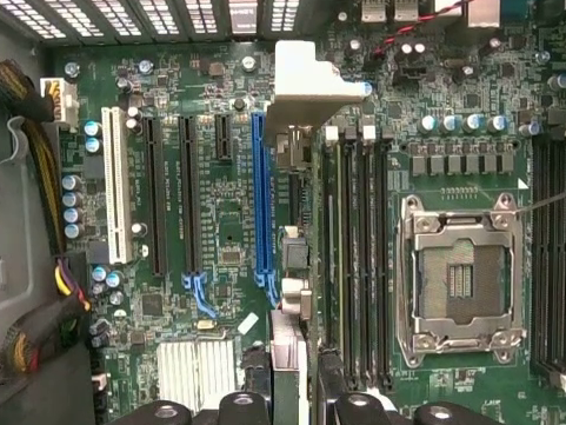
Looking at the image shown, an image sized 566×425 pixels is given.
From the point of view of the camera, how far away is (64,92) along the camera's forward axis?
0.239 m

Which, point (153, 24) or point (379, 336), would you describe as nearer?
point (153, 24)

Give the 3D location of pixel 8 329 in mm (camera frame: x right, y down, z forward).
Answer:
(-130, 55, 211)

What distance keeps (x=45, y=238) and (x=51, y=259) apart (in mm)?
13

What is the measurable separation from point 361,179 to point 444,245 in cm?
6.2

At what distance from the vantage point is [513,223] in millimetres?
277

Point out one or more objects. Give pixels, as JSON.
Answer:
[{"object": "gpu", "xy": [290, 373]}]

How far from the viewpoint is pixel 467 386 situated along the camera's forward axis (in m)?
0.281

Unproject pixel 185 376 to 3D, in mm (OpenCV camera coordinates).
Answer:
(-57, 95, 264)

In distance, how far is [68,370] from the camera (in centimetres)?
21.9

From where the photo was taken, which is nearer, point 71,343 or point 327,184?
point 71,343

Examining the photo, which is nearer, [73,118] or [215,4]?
[215,4]

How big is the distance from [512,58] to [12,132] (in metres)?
0.275

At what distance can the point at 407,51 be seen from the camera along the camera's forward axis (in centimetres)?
26.3

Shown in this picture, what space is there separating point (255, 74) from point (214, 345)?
15.8 cm

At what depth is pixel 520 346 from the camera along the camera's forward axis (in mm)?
281

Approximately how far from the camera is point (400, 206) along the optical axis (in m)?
0.274

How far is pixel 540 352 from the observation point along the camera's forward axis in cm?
27.9
